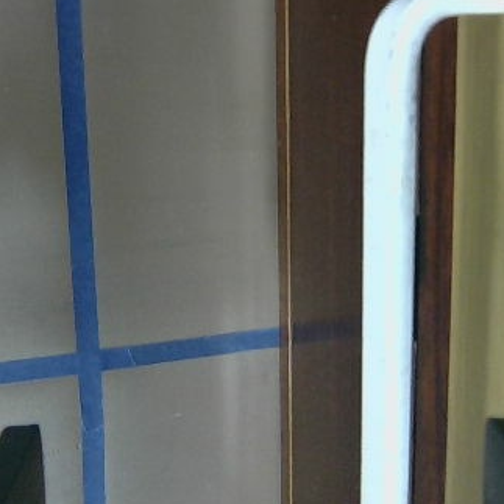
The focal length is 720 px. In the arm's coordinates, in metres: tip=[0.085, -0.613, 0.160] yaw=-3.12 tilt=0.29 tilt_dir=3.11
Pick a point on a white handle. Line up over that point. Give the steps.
White handle: at (404, 22)
Spot straight below the gripper: (127, 265)
Error right in the picture ≈ 0.037 m
Error up in the picture ≈ 0.090 m
Picture right, in the arm's axes = (cos(yaw), sin(yaw)) = (cos(-3.12), sin(-3.12)) = (-1.000, -0.022)
Picture up, in the arm's axes = (-sin(yaw), cos(yaw)) = (0.022, -1.000)
Move = error right × picture right + error up × picture up = 0.037 × (-1.000, -0.022) + 0.090 × (0.022, -1.000) = (-0.035, -0.091) m
Target = tip + move = (0.085, -0.613) + (-0.035, -0.091) = (0.050, -0.704) m
Distance to move = √((-0.035)² + (-0.091)²) = 0.097 m
Already lined up (within 0.02 m)? 0.097 ≥ 0.02, so no
